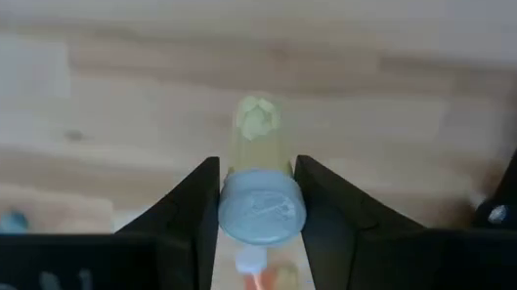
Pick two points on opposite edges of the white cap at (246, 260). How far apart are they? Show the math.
True size ≈ 2.7 cm
Edges: (236, 260), (266, 260)
Apparent size = 266 − 236 = 30 px
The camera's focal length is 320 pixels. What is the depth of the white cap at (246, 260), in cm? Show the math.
Depth = focal length × true size ÷ apparent size = 320 × 2.7 ÷ 30 = 28.8 cm
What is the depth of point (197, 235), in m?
0.072
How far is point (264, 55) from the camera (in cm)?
21.4
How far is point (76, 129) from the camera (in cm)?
24.7
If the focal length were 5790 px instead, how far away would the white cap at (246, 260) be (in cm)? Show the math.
Depth = focal length × true size ÷ apparent size = 5790 × 2.7 ÷ 30 = 521.1 cm
